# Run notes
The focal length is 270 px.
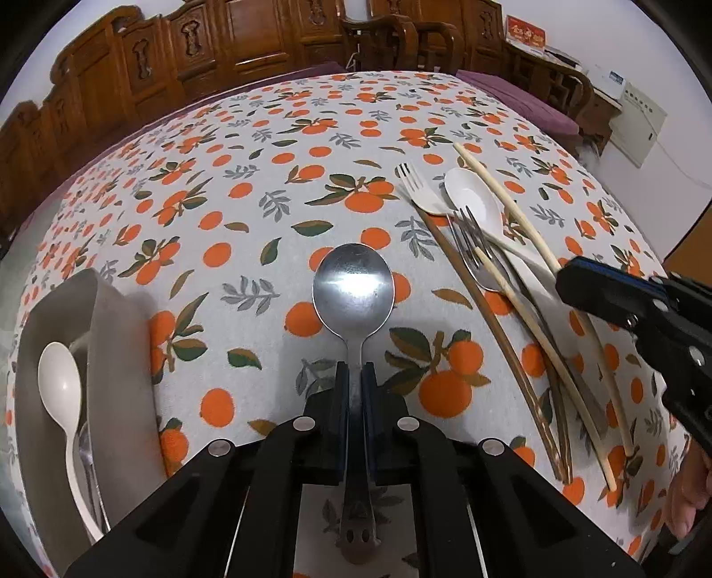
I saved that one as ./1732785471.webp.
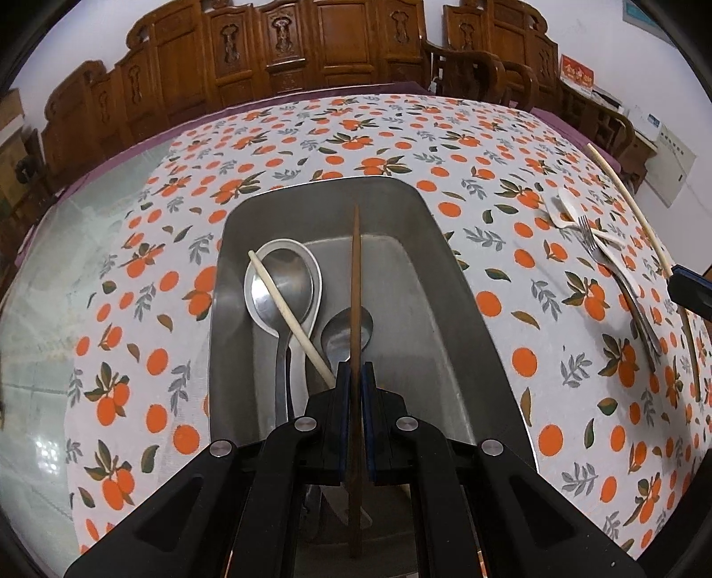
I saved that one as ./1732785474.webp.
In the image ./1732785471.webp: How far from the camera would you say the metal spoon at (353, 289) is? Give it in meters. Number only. 0.139
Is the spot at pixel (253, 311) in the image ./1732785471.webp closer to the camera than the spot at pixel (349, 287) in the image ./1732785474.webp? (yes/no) Yes.
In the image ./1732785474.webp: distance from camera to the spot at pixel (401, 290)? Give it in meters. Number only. 0.181
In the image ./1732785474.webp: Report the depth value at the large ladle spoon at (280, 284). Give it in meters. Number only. 0.161
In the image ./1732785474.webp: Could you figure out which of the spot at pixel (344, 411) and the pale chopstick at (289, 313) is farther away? pale chopstick at (289, 313)
